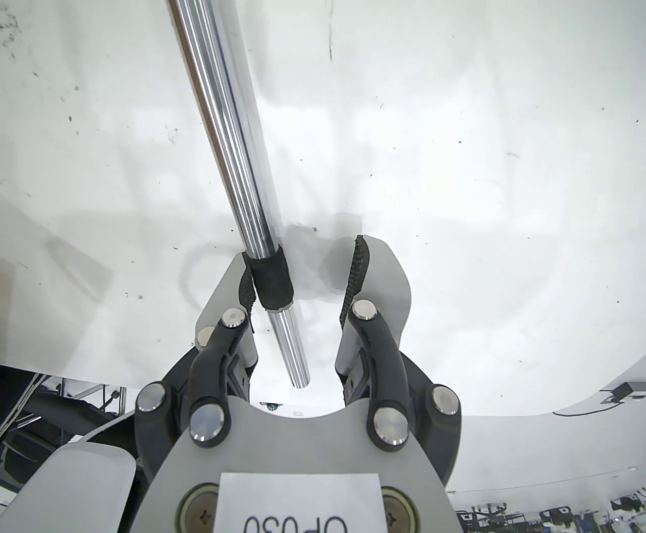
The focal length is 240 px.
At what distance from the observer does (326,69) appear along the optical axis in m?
0.079

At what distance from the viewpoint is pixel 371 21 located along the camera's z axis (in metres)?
0.071

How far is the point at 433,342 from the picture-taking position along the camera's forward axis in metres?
0.169

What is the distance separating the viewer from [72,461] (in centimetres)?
33.8

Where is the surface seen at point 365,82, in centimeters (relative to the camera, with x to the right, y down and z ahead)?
(2.1, -6.2, 8.1)

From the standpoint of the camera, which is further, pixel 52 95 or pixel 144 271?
pixel 144 271

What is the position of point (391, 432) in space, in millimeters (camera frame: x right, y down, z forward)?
(21, 43, 59)

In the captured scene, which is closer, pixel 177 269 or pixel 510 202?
pixel 510 202

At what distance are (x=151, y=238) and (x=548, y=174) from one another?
19.2 centimetres

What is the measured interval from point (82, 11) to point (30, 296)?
0.652 ft

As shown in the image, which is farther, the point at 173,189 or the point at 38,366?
the point at 38,366

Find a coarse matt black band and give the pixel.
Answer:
(271, 282)

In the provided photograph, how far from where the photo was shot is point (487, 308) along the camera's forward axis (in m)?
0.144

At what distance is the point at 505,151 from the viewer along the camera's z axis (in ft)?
0.298

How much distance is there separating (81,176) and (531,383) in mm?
348

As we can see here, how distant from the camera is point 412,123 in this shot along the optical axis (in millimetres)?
88

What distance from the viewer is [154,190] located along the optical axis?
113 mm

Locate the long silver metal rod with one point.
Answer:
(227, 126)

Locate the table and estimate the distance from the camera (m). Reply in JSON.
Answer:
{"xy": [479, 152], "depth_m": 0.092}

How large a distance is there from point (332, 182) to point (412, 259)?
60mm
